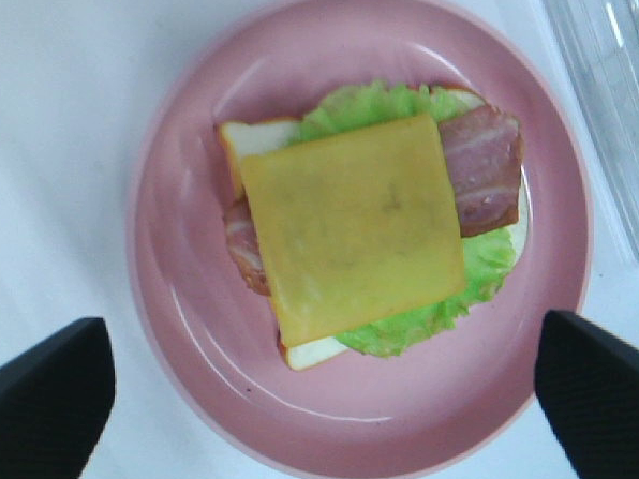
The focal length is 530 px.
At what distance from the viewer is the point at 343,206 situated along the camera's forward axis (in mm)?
204

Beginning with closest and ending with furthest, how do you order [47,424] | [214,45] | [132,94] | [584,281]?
[47,424] < [214,45] < [132,94] < [584,281]

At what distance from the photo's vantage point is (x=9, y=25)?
0.21m

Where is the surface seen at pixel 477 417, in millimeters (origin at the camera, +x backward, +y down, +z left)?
(-260, 85, -76)

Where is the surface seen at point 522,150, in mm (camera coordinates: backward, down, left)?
(-233, -39, -90)

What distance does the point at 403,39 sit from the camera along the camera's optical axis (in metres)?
0.24

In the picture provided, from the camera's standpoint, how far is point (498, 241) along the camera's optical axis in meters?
0.24

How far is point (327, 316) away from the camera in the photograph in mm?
209

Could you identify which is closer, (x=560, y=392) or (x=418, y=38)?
(x=560, y=392)

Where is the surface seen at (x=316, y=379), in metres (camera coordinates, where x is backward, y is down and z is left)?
(-0.254, 0.066, 0.001)

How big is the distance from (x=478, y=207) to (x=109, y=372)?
0.17 meters

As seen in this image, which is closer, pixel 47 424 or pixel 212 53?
pixel 47 424

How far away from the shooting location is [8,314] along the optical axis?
229 millimetres

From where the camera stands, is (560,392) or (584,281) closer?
(560,392)

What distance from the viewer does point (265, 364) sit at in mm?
246

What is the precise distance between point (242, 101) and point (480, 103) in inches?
4.22

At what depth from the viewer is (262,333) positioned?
0.25 metres

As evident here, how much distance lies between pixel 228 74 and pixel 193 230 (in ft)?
0.23

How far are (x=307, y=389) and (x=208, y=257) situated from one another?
7.7cm

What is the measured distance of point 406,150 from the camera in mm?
208

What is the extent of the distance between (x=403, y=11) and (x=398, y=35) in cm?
1.2

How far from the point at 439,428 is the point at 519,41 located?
0.20 meters

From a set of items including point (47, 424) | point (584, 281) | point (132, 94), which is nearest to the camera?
point (47, 424)
